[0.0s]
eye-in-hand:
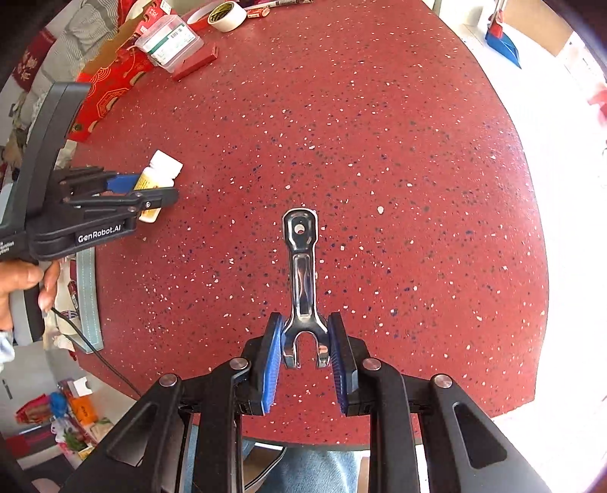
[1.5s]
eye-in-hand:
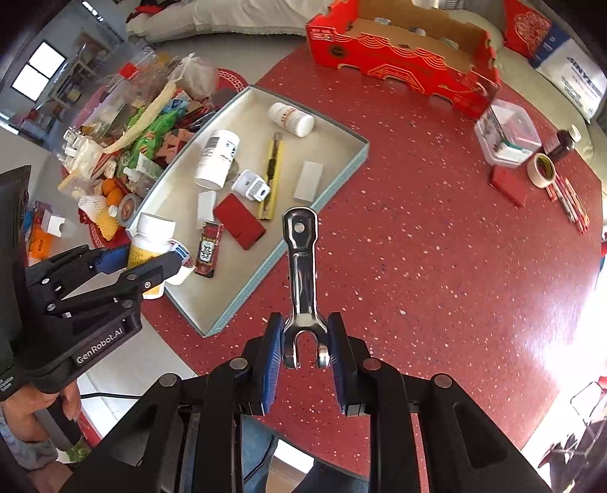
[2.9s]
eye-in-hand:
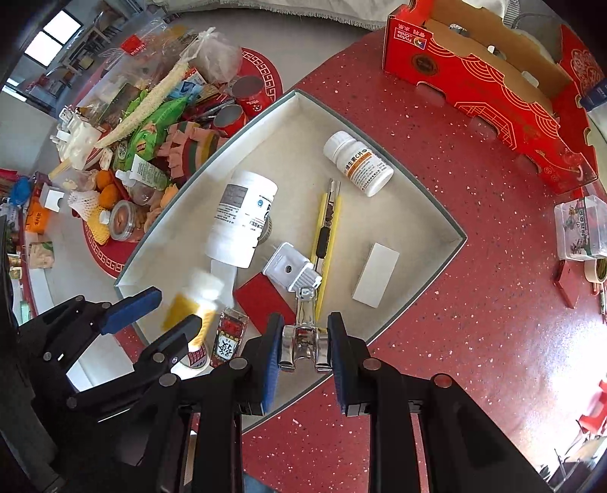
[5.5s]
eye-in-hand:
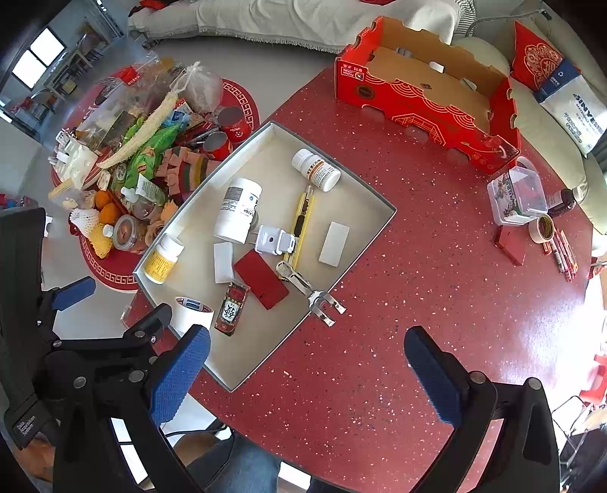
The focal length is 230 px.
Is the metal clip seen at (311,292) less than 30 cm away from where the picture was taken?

Yes

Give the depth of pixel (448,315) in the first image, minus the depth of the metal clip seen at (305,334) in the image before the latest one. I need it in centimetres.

3 cm

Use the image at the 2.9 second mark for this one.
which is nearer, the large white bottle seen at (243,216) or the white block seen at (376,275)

The large white bottle

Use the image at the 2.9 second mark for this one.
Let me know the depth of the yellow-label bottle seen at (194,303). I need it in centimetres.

18 cm

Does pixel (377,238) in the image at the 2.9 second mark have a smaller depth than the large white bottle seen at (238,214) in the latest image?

Yes

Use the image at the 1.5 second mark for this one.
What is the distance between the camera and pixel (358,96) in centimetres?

28 cm

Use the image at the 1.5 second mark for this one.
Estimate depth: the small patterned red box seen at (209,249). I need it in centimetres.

26 cm

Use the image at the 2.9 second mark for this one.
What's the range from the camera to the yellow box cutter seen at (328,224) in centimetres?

19 cm

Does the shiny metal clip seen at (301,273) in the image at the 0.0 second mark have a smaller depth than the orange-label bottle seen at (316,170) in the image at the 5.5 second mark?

Yes

